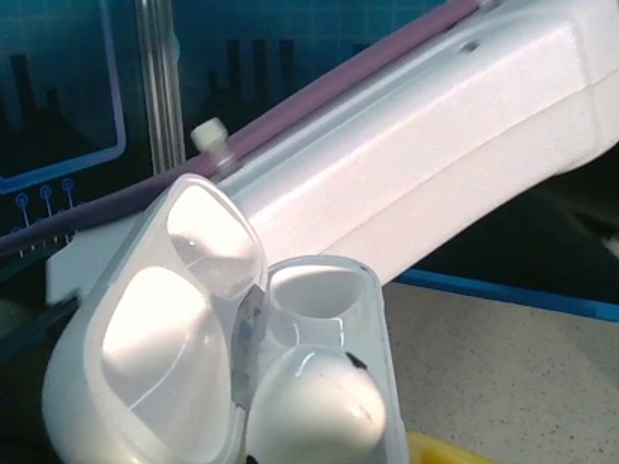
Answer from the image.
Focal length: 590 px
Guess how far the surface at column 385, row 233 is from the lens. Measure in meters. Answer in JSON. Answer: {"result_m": 0.17}
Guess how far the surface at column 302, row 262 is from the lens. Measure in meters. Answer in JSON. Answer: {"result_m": 0.10}
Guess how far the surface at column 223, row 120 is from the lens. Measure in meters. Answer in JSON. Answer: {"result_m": 0.89}
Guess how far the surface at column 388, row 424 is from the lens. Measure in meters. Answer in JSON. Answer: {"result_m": 0.06}
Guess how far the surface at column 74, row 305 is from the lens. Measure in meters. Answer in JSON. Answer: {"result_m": 0.14}
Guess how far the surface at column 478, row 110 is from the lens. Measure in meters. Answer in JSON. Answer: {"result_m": 0.17}
